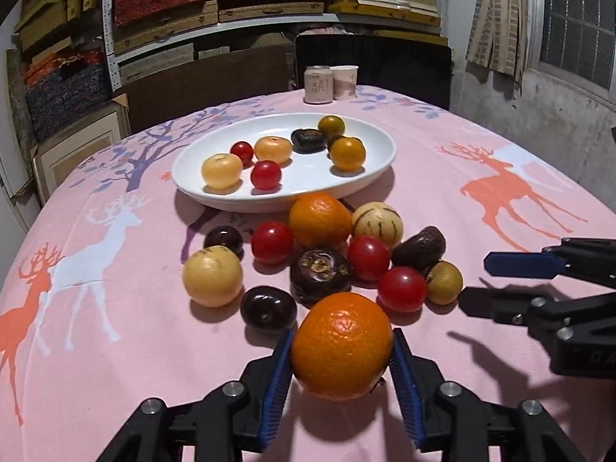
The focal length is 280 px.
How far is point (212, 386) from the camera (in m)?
0.14
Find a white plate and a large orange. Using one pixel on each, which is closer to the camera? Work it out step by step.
White plate: at (308, 172), depth ≈ 29.4 cm
Large orange: at (343, 342), depth ≈ 9.5 cm
Depths: 9.5 < 29.4
Closer to the camera: large orange
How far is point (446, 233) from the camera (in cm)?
23.5
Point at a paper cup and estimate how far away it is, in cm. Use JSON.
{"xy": [345, 75], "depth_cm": 53.7}
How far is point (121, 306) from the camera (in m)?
0.17
